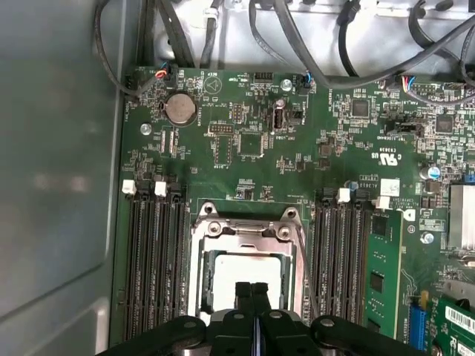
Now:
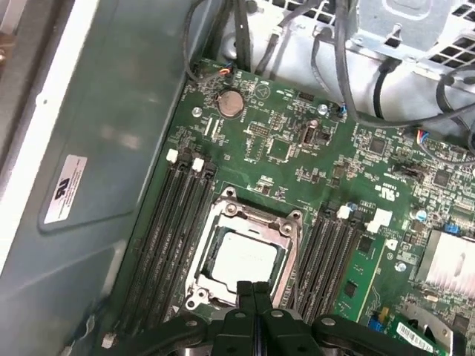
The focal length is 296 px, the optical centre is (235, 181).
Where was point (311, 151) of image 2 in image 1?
[287, 136]
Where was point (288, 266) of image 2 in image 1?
[298, 274]
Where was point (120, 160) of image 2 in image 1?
[54, 213]
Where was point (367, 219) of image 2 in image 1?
[373, 194]
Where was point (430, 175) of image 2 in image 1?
[430, 124]
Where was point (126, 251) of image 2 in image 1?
[111, 309]
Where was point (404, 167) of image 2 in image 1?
[398, 123]
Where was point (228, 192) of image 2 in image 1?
[206, 209]
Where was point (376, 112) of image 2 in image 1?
[348, 71]
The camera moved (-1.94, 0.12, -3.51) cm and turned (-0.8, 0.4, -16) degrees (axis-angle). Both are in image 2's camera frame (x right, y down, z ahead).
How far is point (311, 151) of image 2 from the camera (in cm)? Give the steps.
Same point in image 1: (287, 136)
Lens distortion: small
Without the rotation = (287, 136) rotated by (0.8, -0.4, 16) degrees = (296, 148)
Shift in x = 296 − 311 = -15 px
Pixels from centre = 296 − 235 = 61 px
Depth = (focal length × move right − pixels from centre × move ahead) ÷ shift = (296 × (-1.94) − 61 × (-3.51)) ÷ (-15) = (-574.24 − (-214.11)) ÷ (-15) = -360.13 ÷ (-15) = 24.0 cm
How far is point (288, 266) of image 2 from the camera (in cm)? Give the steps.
Same point in image 1: (298, 274)
Lens distortion: small
Without the rotation = (298, 274) rotated by (0.8, -0.4, 16) degrees = (268, 283)
Shift in x = 268 − 288 = -20 px
Pixels from centre = 268 − 235 = 33 px
Depth = (focal length × move right − pixels from centre × move ahead) ÷ shift = (296 × (-1.94) − 33 × (-3.51)) ÷ (-20) = (-574.24 − (-115.83)) ÷ (-20) = -458.41 ÷ (-20) = 22.9 cm
